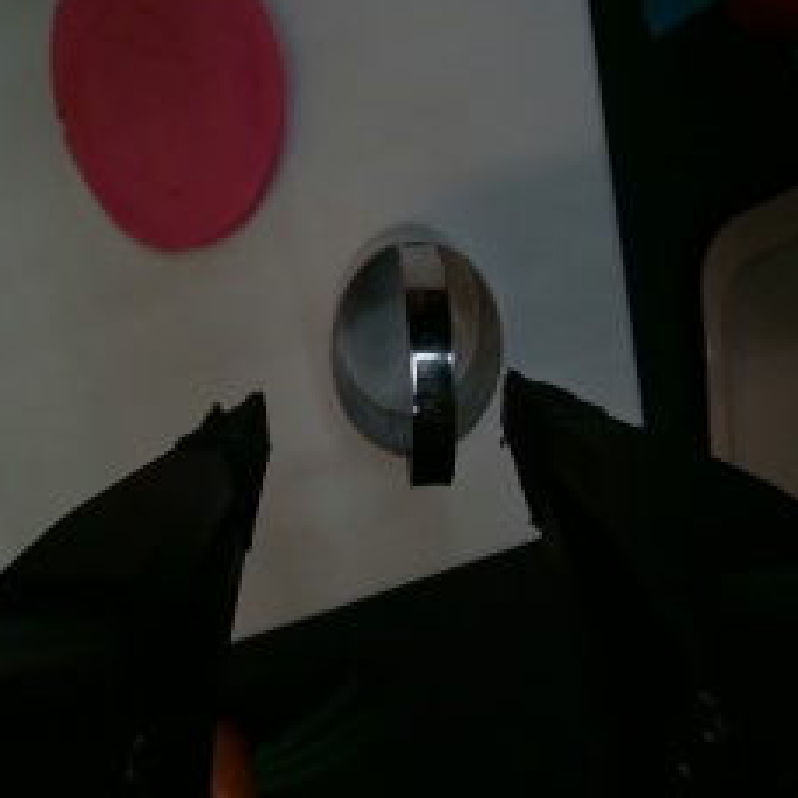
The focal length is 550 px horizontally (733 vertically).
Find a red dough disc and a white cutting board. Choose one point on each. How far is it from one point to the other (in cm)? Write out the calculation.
Red dough disc: pixel (166, 85), depth ≈ 18.7 cm
White cutting board: pixel (365, 8), depth ≈ 18.8 cm
Difference across the image ≈ 7.1 cm
Depth difference = 18.8 - 18.7 = 0.1 cm
Straight-line distance = sqrt(difference across the image^2 + depth difference^2) = sqrt(7.1^2 + 0.1^2) = 7.1 cm
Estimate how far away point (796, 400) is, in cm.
21.7
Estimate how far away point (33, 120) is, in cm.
19.4
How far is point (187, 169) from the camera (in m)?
0.19
